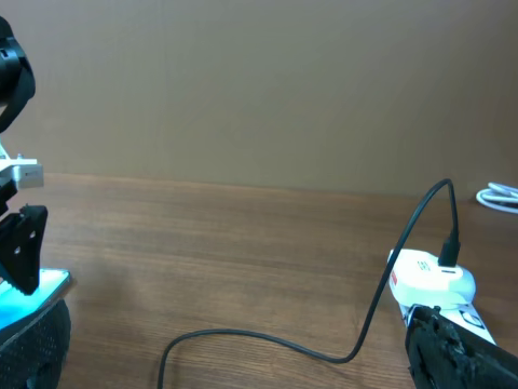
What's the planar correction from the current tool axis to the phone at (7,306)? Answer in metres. 0.236 to the left, then 0.178 down
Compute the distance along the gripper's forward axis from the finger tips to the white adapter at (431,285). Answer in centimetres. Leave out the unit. 18.3
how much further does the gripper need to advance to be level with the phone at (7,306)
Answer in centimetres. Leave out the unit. 19.8
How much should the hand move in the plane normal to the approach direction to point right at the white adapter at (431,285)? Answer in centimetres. 17.3 to the right, then 13.7 down
